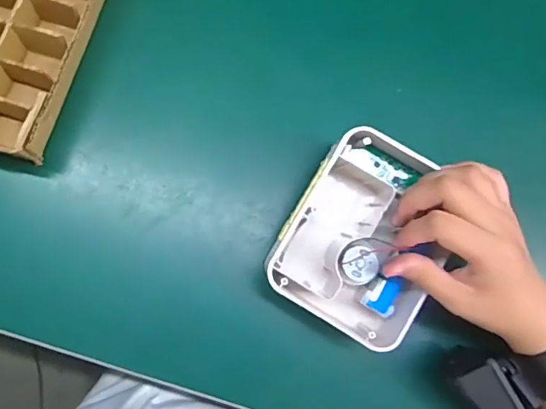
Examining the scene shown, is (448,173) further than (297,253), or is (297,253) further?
(297,253)

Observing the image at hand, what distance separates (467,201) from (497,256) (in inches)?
1.40

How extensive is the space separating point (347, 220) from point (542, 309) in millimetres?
129

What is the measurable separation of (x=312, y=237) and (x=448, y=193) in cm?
10.0

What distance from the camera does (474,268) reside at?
1.062ft

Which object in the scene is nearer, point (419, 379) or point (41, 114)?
point (41, 114)

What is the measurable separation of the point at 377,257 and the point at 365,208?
0.148 ft

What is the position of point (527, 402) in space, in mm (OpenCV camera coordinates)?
(159, 125, 356)

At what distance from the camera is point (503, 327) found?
33.7cm

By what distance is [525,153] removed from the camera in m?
0.645

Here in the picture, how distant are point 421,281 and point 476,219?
0.168ft

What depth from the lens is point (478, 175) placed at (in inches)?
13.29

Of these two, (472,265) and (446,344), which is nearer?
(472,265)

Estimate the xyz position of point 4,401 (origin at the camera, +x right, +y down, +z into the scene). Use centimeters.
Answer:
(-43.2, 31.4, 77.6)

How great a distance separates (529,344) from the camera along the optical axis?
1.121ft

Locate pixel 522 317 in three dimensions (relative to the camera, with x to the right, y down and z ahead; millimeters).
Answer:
(147, 66, 331)

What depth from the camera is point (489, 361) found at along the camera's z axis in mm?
351

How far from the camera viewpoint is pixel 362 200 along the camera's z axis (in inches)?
15.13

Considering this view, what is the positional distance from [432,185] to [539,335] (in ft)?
0.362

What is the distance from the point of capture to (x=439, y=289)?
0.337m

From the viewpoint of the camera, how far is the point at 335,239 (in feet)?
1.239
